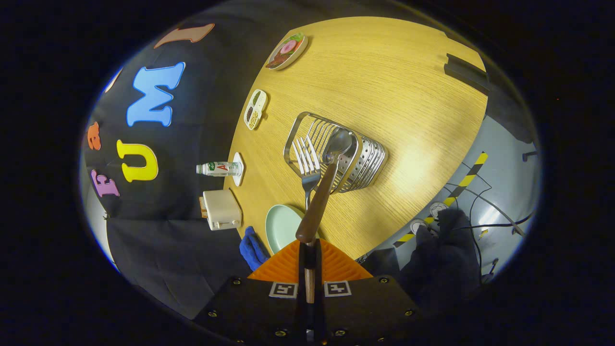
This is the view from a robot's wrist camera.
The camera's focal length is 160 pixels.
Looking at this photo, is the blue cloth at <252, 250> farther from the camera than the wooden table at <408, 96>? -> Yep
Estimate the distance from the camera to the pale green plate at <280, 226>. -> 36.9 cm
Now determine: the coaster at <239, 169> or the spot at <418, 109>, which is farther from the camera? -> The coaster at <239, 169>
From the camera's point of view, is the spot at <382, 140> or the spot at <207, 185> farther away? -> The spot at <207, 185>
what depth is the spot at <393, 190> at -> 18.7 cm
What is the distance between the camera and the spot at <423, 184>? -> 15.6 cm
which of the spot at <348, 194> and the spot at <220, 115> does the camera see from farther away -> The spot at <220, 115>
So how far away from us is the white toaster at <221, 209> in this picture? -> 53.4 cm
